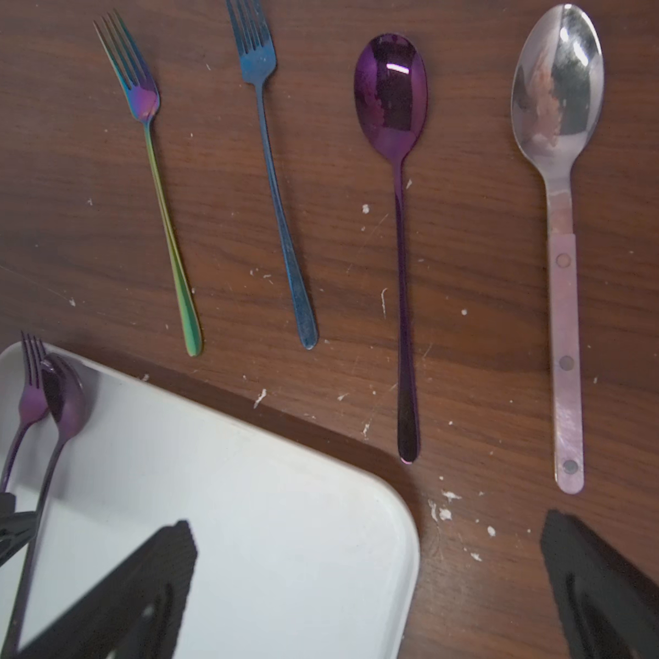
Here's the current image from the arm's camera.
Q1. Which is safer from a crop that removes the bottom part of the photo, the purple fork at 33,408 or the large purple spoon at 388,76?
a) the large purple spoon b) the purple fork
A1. a

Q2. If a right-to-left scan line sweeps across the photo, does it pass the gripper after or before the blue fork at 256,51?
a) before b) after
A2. a

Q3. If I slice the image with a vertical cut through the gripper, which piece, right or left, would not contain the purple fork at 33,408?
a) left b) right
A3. b

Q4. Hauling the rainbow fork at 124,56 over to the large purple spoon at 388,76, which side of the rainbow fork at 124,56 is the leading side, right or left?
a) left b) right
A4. b

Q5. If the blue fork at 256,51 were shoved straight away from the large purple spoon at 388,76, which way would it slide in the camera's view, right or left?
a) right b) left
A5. b

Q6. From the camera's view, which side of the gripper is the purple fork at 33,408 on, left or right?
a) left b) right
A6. a

